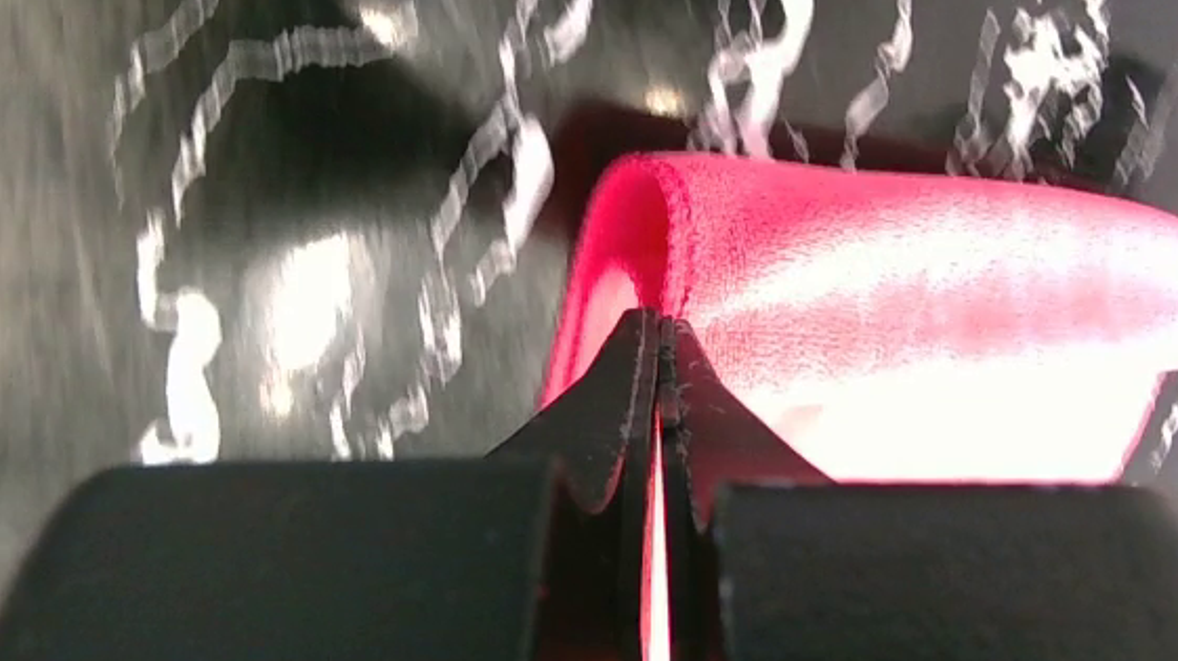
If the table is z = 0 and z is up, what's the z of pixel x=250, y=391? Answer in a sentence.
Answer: It's 0 millimeters up.
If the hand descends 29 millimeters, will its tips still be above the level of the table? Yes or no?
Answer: yes
